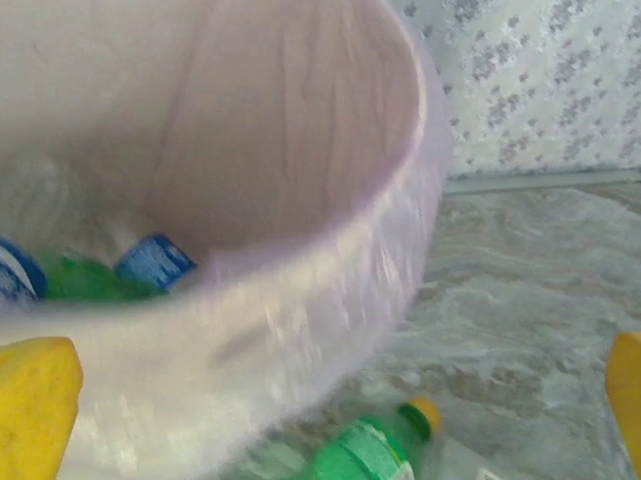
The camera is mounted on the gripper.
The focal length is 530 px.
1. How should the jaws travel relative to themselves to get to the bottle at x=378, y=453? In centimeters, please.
2.6 centimetres right, 24.1 centimetres down and 15.6 centimetres forward from the fingertips.
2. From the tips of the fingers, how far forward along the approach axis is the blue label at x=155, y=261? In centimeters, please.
It's 24.6 centimetres.
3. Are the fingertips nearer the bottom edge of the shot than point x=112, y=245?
Yes.
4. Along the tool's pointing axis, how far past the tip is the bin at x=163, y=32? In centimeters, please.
26.3 centimetres forward.
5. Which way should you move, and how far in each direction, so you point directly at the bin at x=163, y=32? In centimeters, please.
Needs 11.1 centimetres left and 0.7 centimetres up to point at the bin at x=163, y=32.
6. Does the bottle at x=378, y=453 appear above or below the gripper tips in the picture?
The bottle at x=378, y=453 appears below the gripper tips in the picture.
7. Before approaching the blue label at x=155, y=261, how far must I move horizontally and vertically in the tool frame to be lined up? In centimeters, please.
In the tool frame, pointing the fingers straight at the blue label at x=155, y=261 calls for a shift of 13.4 centimetres left and 15.5 centimetres down.
